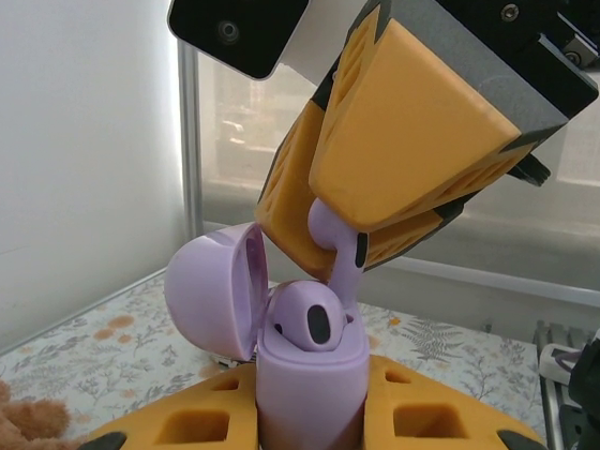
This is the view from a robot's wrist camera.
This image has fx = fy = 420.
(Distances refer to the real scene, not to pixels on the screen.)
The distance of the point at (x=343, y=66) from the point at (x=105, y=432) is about 9 cm.
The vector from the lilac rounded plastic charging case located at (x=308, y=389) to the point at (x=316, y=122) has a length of 8 cm.
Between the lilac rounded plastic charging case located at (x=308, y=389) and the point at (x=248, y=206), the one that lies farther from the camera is the point at (x=248, y=206).
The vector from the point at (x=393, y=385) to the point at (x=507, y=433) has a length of 2 cm.
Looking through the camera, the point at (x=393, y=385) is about 8 cm away.
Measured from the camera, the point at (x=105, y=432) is 6 cm away.
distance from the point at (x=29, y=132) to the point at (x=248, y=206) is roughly 46 cm
